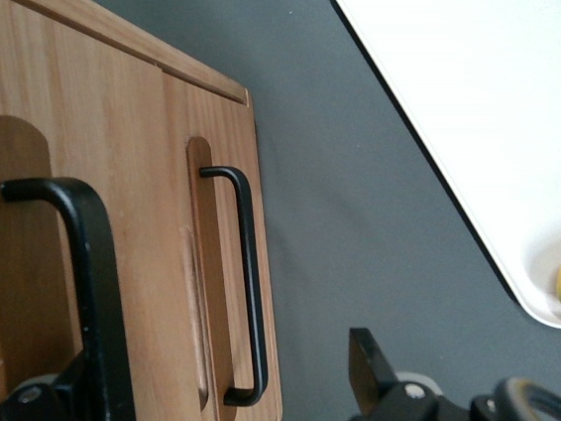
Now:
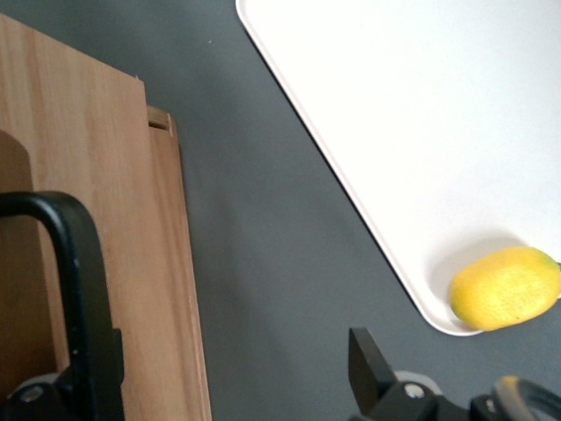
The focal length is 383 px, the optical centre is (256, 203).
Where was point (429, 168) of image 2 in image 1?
[536, 148]
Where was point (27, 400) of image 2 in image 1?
on the gripper
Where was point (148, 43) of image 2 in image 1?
[224, 14]
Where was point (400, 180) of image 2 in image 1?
[502, 161]
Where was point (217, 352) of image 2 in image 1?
[290, 336]
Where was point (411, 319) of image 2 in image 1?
[505, 309]
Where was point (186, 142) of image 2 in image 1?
[263, 119]
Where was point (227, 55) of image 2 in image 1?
[310, 26]
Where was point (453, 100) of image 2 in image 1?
out of view
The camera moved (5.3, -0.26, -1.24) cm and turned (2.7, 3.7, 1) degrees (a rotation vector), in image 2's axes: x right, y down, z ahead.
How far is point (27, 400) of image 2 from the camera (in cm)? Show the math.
Same point in image 1: it moves with the camera, so can't triangulate
Depth: about 9.4 cm
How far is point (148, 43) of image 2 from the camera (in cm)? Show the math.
Same point in image 1: (224, 14)
Lens distortion: small
With the camera's turn undone = (224, 14) rotated by (-2.7, -3.7, -1) degrees = (197, 35)
Disparity in x = 197 - 148 = 49 px
Pixels from centre = 197 - 256 = -59 px
Depth = (focal length * move right - pixels from centre * move ahead) / disparity = (383 * 5.3 - (-59) * (-1.24)) / 49 = (2029.9 - 73.16) / 49 = 1956.74 / 49 = 39.9 cm
